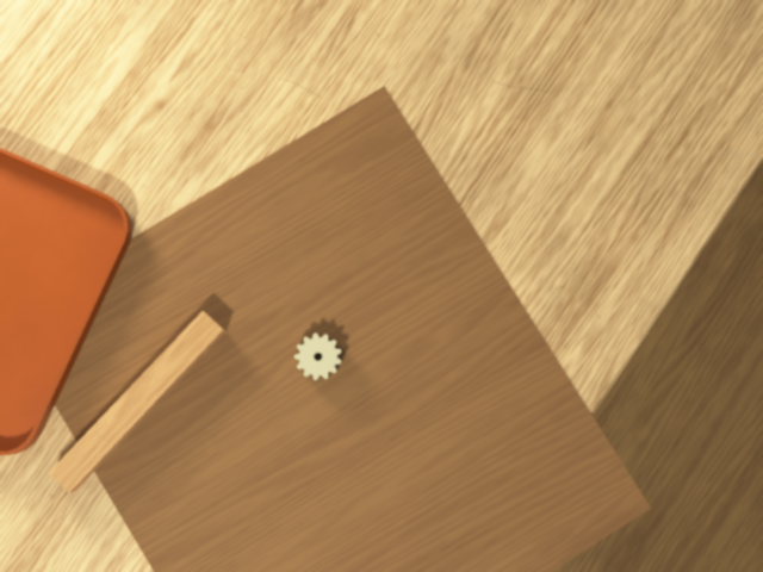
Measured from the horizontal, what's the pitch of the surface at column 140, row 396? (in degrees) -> 0
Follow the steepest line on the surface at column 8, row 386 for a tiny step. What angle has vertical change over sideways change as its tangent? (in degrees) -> 0
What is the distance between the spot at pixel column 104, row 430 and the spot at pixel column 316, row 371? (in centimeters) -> 14.3
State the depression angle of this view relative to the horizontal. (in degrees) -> 85
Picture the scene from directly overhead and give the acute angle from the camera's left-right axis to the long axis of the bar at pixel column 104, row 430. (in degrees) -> 47
